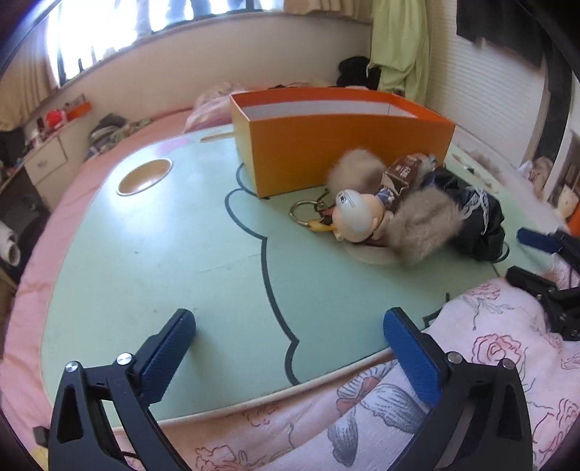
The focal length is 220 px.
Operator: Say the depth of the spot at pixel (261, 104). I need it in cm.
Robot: about 22.2 centimetres
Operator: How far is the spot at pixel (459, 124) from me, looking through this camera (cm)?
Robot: about 69.2 centimetres
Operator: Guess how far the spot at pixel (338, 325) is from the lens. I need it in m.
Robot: about 0.115 metres
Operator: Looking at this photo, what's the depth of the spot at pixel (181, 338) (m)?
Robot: about 0.093 metres
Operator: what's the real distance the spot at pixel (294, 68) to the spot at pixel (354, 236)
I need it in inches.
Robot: about 55.8 inches
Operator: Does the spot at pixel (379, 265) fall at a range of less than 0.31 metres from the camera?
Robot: yep
